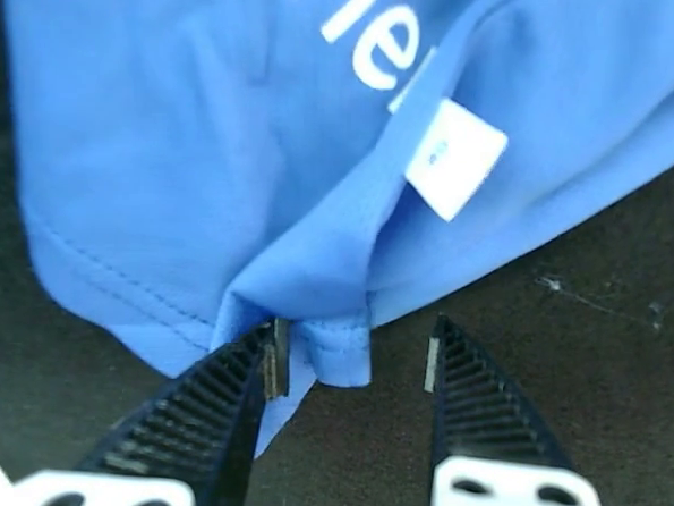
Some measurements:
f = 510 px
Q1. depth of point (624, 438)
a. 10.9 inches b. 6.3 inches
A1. b. 6.3 inches

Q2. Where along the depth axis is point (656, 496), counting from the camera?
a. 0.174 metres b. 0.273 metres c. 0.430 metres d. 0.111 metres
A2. a. 0.174 metres

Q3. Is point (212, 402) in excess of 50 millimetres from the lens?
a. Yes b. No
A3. a. Yes

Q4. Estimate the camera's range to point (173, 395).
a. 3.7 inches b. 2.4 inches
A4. a. 3.7 inches

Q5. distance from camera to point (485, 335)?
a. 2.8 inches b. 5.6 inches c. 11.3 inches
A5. b. 5.6 inches

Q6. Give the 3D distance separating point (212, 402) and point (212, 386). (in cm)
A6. 0.4 centimetres

